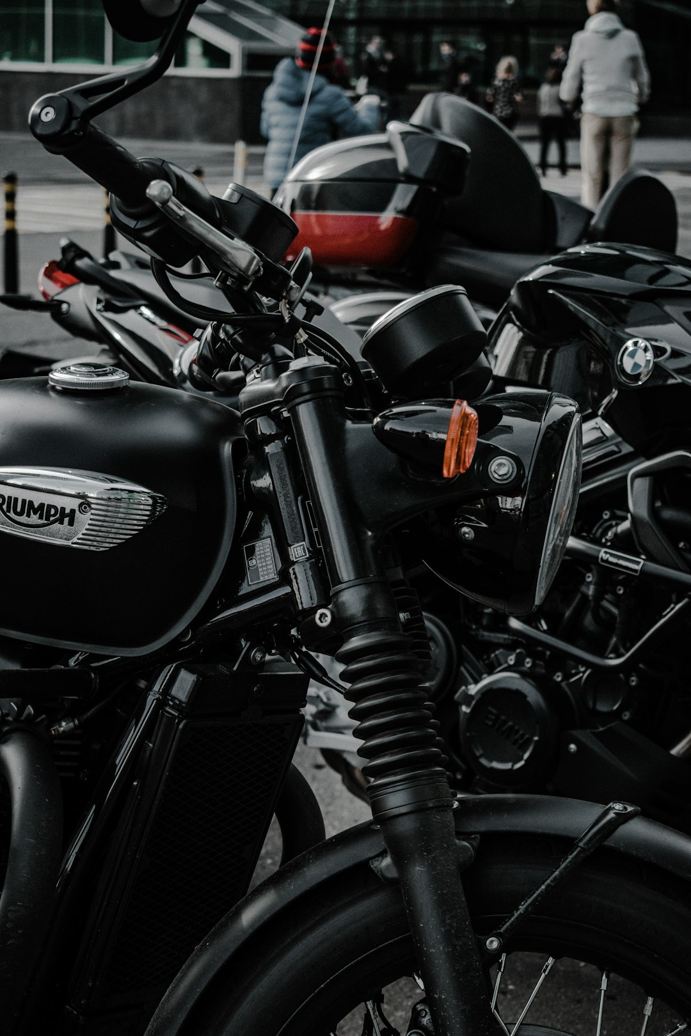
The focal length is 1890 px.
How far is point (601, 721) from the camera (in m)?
2.32
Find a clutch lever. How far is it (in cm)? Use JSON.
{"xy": [206, 233], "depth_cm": 155.9}
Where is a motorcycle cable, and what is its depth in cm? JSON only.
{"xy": [265, 322], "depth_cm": 161.3}
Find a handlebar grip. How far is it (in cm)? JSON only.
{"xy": [92, 150], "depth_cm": 154.9}
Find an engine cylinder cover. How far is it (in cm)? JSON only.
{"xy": [507, 729], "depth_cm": 233.9}
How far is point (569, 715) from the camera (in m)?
2.33
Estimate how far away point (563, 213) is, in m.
3.25
